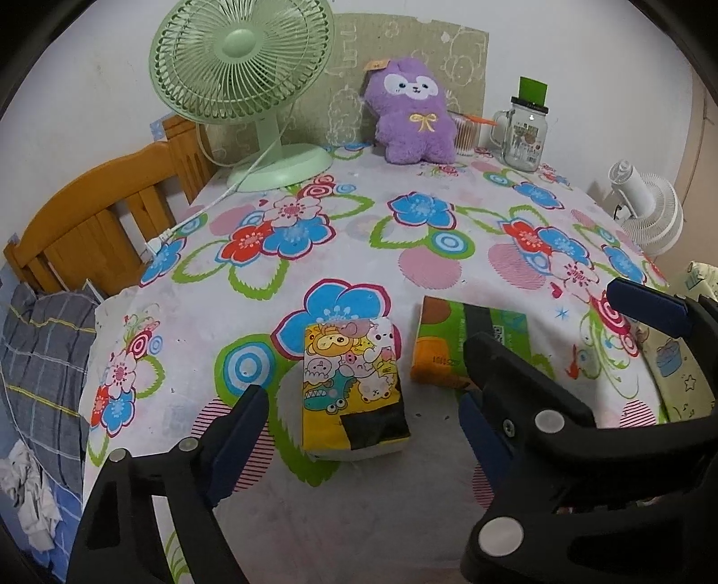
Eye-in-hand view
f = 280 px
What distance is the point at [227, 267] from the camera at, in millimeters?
That's 238 mm.
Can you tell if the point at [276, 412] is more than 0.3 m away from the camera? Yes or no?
No
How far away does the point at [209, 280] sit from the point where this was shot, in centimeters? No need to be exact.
Maybe 23 cm.
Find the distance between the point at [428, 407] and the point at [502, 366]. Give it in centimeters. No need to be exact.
They're about 9 cm apart.
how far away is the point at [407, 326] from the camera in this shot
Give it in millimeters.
189 mm.
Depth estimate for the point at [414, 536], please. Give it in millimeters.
Looks like 105 mm.
